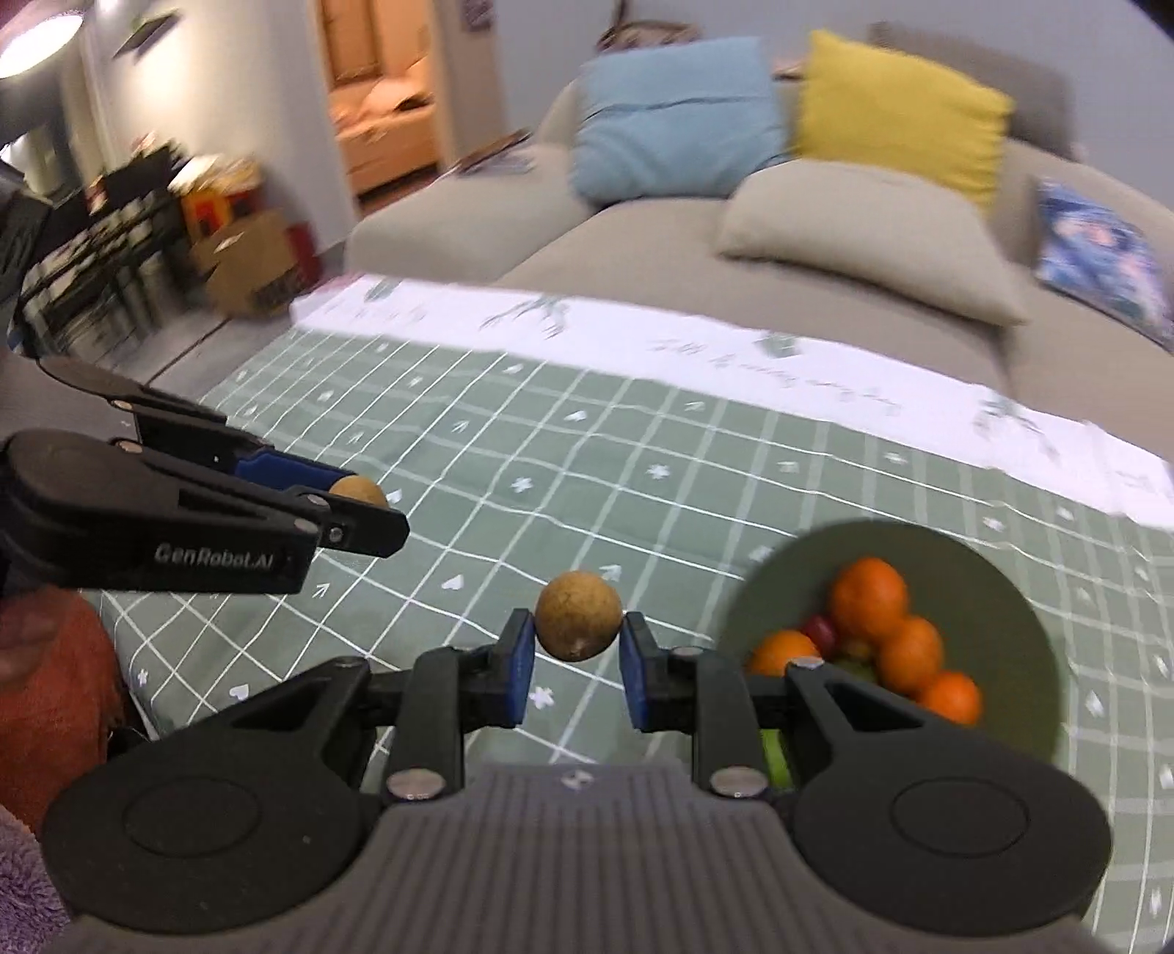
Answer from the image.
With the small brown fruit at (580, 610) as the goal, is the required motion of the green bowl at (992, 634) to the left or to the right in the image? -> left
In camera depth, does carrying the small brown fruit at (580, 610) to the green bowl at (992, 634) take it farther from the lens or closer to the lens? -> farther
Quick check: is the small brown fruit at (580, 610) too wide for fingers that open to 50 mm? -> no
